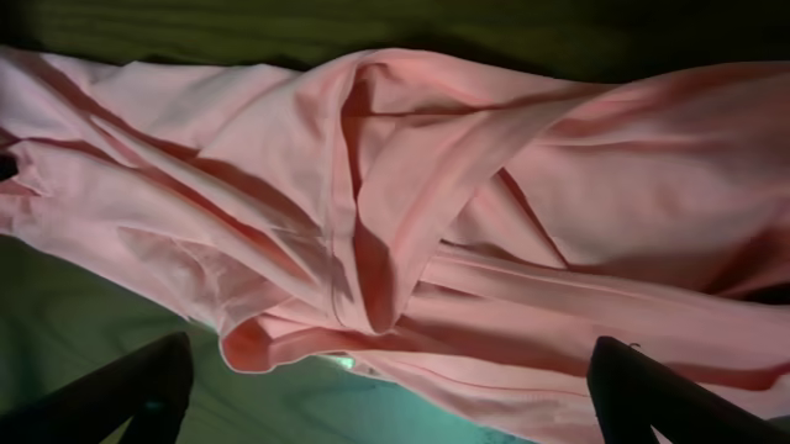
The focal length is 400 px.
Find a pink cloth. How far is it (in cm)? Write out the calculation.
Pixel: (432, 213)
Opposite edges: (389, 377), (401, 51)
Span in pixels = √((401 - 389)² + (377 - 51)²) = 326 px
Actual span ≈ 17.7 cm
Depth = focal length · actual span / span in pixels = 400 · 17.7 / 326 = 21.7 cm
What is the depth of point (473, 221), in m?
0.20
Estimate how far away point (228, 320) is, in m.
0.24
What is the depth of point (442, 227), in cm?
20.5
